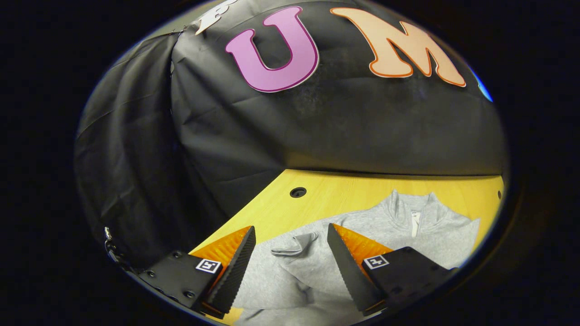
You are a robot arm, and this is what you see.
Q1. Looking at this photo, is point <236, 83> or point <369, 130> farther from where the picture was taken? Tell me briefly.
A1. point <236, 83>

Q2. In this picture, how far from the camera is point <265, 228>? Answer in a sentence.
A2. It's about 34.3 cm away.

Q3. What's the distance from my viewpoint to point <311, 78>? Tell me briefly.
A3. Roughly 31.5 cm from the viewpoint.

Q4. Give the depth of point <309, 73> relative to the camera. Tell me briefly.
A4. About 29.8 cm from the camera.

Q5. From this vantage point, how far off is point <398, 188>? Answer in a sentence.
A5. The depth is 32.3 cm.

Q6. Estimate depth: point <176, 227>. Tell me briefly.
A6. Somewhere near 51.3 cm.

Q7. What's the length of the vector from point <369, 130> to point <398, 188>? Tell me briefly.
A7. ~20.0 cm

